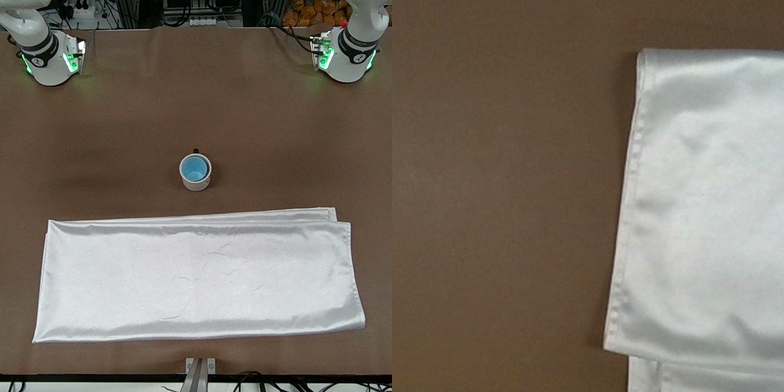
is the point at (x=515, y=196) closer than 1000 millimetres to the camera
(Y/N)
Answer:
Y
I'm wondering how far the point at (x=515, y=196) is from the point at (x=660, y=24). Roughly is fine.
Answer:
227 millimetres
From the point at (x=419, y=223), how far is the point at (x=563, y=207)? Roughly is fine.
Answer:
151 millimetres
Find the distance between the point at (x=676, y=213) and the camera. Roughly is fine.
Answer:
559 millimetres
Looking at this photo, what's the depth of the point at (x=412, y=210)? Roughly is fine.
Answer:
553 millimetres
